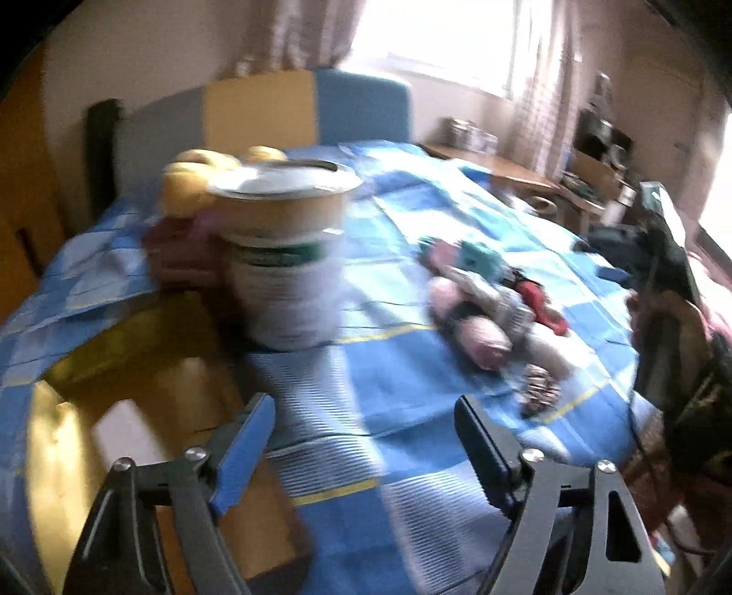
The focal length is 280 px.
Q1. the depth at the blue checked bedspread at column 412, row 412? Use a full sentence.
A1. The range from the camera to the blue checked bedspread at column 412, row 412 is 9.5 inches.

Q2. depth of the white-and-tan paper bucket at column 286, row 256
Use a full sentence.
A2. The camera's distance to the white-and-tan paper bucket at column 286, row 256 comes out to 8.2 inches.

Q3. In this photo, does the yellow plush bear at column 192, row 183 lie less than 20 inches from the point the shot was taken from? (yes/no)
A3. Yes.

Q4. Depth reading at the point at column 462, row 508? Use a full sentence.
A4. From where the picture was taken, the point at column 462, row 508 is about 6.7 inches away.

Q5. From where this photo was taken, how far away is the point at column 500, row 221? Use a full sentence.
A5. The point at column 500, row 221 has a depth from the camera of 22.6 inches.

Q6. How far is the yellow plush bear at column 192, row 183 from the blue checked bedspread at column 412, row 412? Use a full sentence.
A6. The 3D distance between the yellow plush bear at column 192, row 183 and the blue checked bedspread at column 412, row 412 comes to 11.6 inches.

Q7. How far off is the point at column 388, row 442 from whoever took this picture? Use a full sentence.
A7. The distance from the camera to the point at column 388, row 442 is 8.6 inches.

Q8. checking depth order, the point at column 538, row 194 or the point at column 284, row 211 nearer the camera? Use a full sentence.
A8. Between the point at column 538, row 194 and the point at column 284, row 211, the one that comes first in depth is the point at column 284, row 211.

